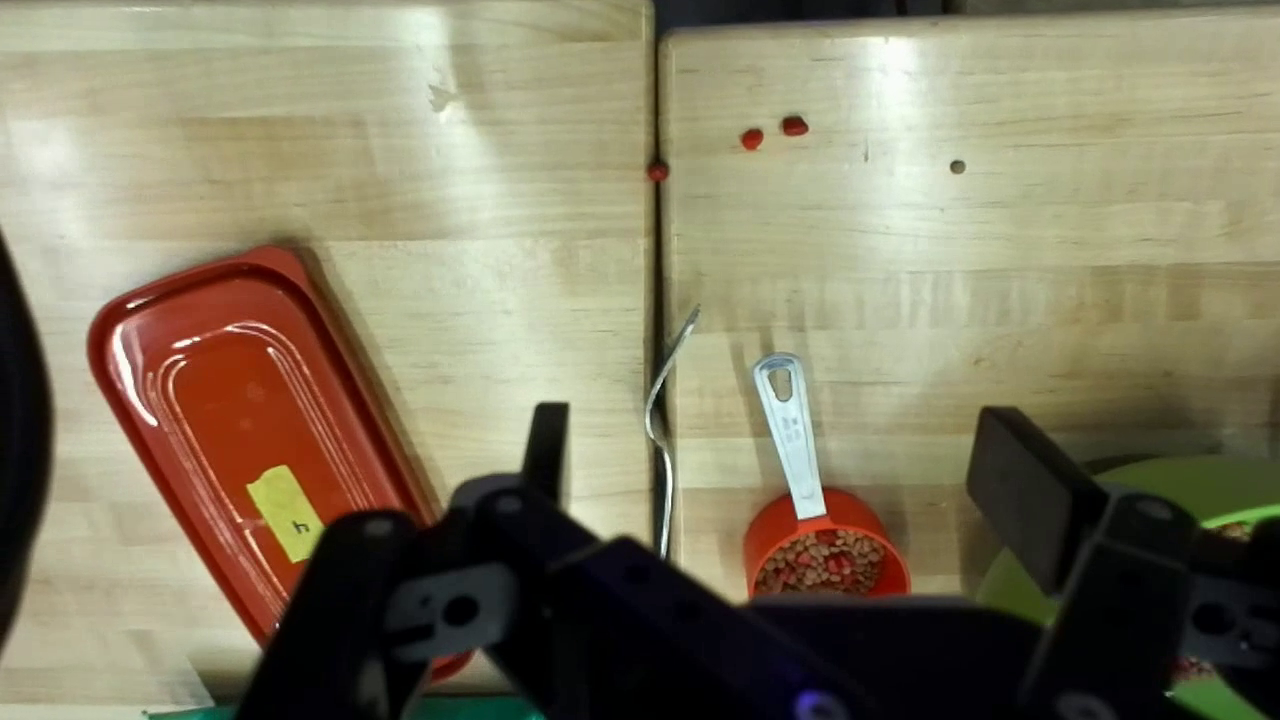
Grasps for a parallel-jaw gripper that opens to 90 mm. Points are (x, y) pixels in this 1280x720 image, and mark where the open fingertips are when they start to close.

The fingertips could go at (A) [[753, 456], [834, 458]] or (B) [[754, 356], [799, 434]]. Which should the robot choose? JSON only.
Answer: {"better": "A", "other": "too_narrow"}

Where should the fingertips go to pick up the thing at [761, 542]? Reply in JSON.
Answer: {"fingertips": [[756, 463], [833, 436]]}

